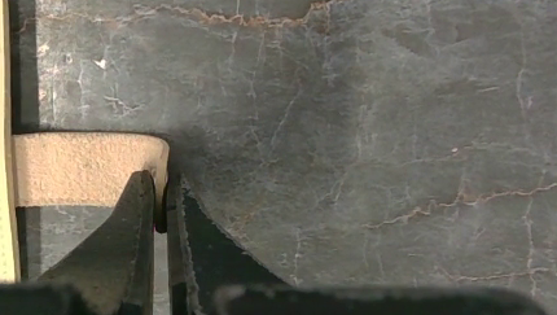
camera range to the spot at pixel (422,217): 15.6 cm.
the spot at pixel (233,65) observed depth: 14.1 cm.
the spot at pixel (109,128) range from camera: 14.6 cm.
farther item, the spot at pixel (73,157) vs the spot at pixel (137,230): The spot at pixel (73,157).
